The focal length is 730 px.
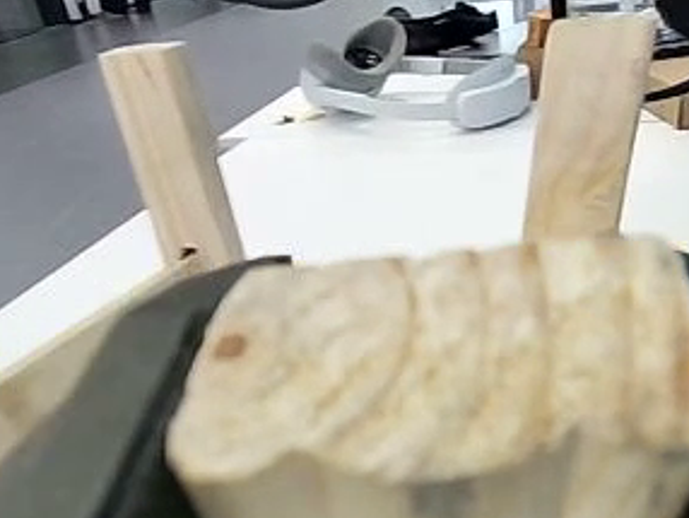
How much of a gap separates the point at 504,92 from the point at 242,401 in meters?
0.84

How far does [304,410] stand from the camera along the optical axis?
62 mm

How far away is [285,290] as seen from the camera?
0.240 feet

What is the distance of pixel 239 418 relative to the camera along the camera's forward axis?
63 mm

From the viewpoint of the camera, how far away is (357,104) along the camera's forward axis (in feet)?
3.08

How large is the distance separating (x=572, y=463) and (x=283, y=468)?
0.02 m

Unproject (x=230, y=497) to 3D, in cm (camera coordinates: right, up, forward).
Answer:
(-0.9, -2.0, 6.3)

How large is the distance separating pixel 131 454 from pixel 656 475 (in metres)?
0.04

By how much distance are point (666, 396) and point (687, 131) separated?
2.703 feet

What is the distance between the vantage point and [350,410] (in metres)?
0.06

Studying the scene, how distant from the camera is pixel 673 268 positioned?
0.07m

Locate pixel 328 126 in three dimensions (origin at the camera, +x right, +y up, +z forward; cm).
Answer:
(-1.9, 17.6, 96.1)

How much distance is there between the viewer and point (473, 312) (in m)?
0.07

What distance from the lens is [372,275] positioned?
0.07m

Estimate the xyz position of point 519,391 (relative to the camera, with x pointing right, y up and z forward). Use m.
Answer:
(0.015, -0.011, 0.060)

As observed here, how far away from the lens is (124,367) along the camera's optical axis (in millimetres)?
69
